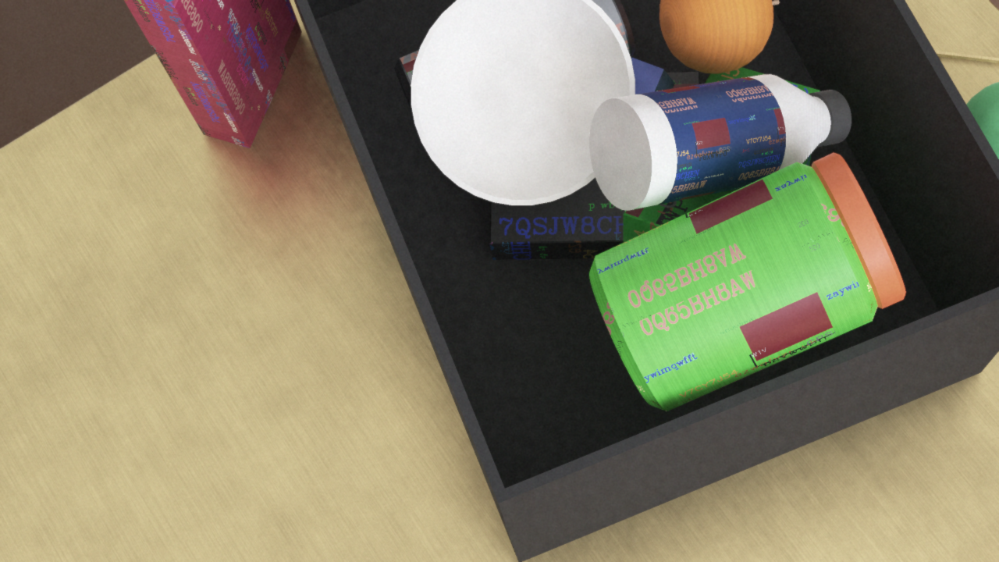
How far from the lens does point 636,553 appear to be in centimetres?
84.0

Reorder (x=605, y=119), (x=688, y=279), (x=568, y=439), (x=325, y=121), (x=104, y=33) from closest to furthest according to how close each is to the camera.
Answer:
(x=688, y=279) < (x=605, y=119) < (x=568, y=439) < (x=325, y=121) < (x=104, y=33)

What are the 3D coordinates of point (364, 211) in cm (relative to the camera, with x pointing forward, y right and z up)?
(92.9, -8.7, 4.5)

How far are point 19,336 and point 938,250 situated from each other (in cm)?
57.0

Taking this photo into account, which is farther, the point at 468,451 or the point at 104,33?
the point at 104,33

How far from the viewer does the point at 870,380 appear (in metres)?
0.759

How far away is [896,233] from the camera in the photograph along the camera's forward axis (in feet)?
2.936

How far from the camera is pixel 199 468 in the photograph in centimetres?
87.7

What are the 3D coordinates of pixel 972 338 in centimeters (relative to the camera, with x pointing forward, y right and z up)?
(76.3, 25.2, -3.1)

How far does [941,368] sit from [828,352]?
0.083 metres

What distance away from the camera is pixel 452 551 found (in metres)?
0.848

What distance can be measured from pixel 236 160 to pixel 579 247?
0.785 feet

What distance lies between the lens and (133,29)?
1.502m

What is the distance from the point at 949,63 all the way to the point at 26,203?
61.3 cm

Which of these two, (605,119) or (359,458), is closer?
(605,119)

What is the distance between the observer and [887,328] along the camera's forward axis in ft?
2.867

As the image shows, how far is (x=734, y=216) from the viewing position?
693 mm
